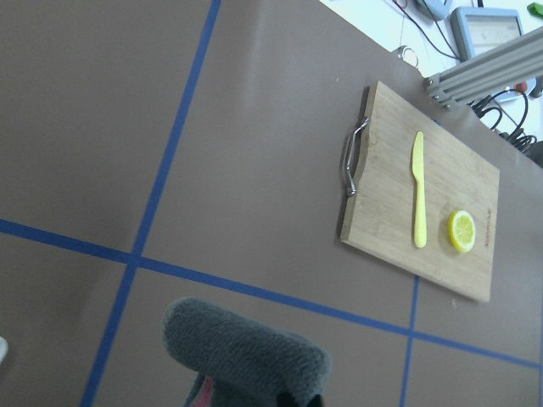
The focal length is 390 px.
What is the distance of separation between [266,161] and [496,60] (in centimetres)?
37.0

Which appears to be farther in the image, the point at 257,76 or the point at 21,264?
the point at 257,76

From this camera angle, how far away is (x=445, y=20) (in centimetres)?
89.5

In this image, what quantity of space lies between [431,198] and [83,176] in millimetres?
475

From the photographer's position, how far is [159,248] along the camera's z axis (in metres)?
0.379

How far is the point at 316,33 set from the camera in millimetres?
530

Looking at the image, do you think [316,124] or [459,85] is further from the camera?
[459,85]

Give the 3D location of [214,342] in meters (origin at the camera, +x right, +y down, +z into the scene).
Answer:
(-0.022, 0.053, 0.154)

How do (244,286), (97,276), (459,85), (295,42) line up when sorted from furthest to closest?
1. (459,85)
2. (295,42)
3. (244,286)
4. (97,276)

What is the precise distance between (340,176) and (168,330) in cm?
39.2

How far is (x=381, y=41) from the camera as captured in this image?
0.767 meters

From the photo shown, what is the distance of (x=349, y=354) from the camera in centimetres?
49.0

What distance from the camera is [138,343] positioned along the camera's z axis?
35.8 centimetres

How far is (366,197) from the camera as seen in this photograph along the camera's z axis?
20.50 inches

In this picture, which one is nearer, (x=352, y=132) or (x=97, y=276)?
(x=97, y=276)

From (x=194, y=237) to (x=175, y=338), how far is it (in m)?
0.243

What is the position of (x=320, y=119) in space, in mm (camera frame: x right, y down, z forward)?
(63, -112, 513)

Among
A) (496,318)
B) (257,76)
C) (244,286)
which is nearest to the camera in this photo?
(244,286)

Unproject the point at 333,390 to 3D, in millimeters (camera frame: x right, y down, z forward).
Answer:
(74, 220, 470)

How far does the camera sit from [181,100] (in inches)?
16.21

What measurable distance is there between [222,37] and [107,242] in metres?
0.260

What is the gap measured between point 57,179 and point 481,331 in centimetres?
65.4

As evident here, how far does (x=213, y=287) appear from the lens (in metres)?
0.404
